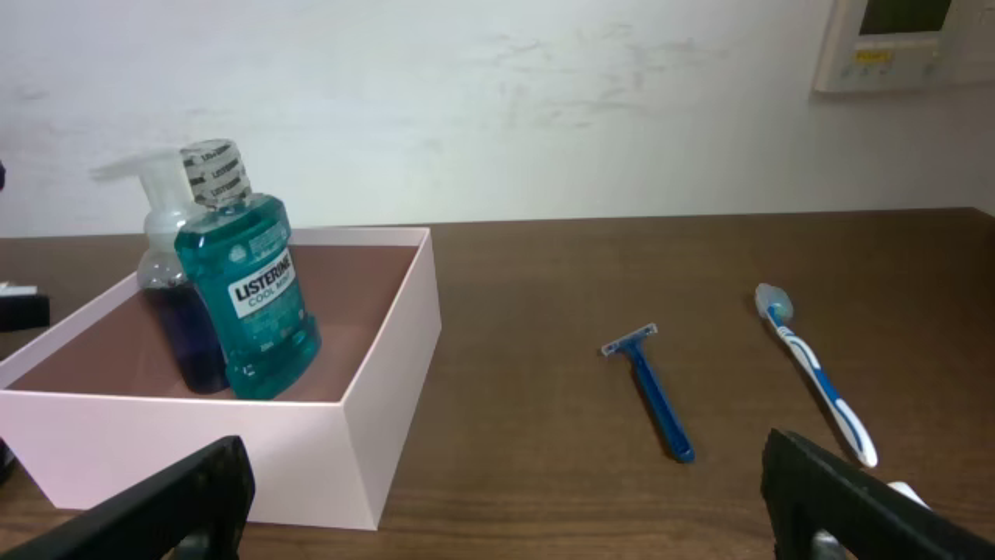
**How far in front of the tool tip does the teal mouthwash bottle at pixel column 233, row 249 sit along the approach axis, ignoring sideways offset, in centimetres? Format: JSON**
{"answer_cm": 20.8}

**Need the left-right offset of the teal mouthwash bottle at pixel column 233, row 249 wrt the fingertips. (in centimetres) Format: JSON Positive means left.**
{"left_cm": 15.7}

